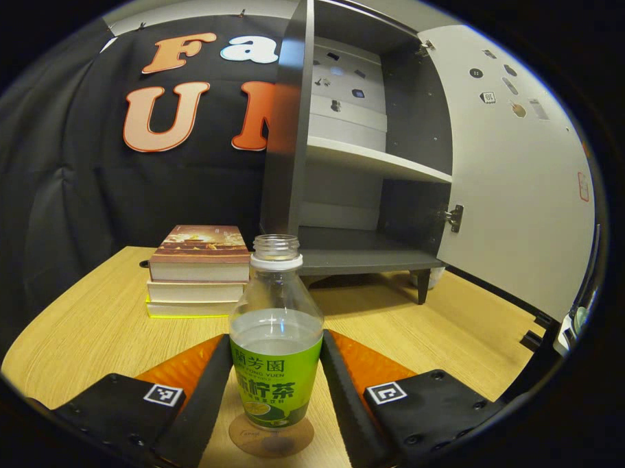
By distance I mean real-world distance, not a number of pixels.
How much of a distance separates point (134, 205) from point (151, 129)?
0.317m

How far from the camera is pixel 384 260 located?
0.393 metres

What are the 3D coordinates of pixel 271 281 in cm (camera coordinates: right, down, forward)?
(-2.3, 3.1, 12.0)

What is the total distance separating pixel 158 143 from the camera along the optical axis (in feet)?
1.782

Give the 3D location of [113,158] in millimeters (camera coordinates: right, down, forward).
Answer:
(-702, -326, 503)

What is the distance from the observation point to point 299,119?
287mm

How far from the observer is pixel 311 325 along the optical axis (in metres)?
0.118

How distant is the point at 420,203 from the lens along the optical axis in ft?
1.656

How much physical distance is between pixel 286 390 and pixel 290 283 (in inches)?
3.34

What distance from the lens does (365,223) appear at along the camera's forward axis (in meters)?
0.665

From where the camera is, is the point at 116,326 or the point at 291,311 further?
the point at 116,326

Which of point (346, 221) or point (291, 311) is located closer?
point (291, 311)

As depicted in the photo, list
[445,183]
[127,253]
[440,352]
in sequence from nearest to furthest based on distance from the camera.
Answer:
[440,352] → [445,183] → [127,253]

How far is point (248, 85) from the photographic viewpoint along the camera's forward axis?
22.36 inches

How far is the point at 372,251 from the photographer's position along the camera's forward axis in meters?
0.441

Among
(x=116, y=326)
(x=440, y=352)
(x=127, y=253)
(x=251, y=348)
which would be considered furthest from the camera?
(x=127, y=253)

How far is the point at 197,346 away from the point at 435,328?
463mm

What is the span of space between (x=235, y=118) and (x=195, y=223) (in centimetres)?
43.2

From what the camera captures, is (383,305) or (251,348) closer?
(251,348)

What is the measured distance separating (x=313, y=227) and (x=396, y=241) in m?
0.224

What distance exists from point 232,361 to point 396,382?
0.107 m

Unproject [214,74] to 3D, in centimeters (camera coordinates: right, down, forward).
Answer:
(-31.3, -66.3, 52.7)

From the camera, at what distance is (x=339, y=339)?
0.417 ft
